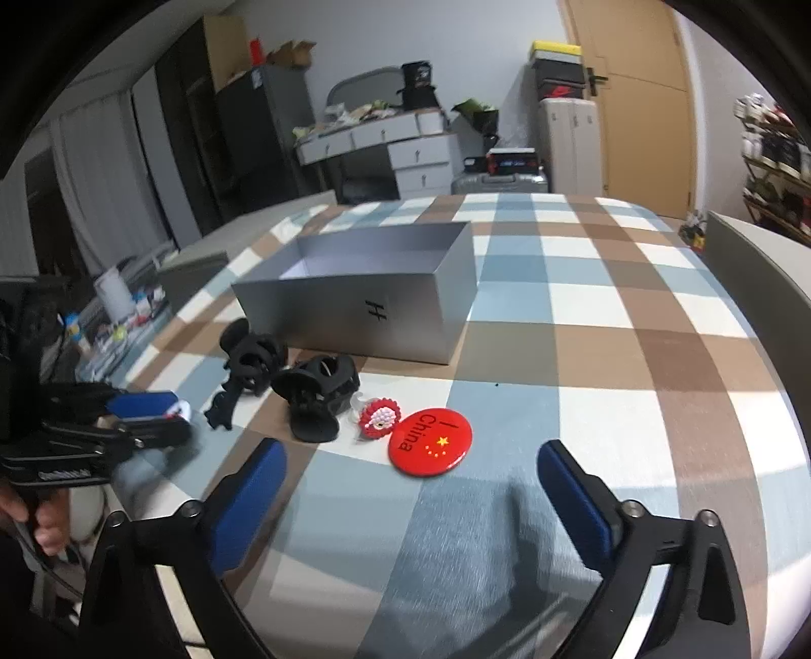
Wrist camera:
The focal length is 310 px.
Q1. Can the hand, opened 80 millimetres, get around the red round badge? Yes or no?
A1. yes

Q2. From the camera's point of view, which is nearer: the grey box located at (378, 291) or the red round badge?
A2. the red round badge

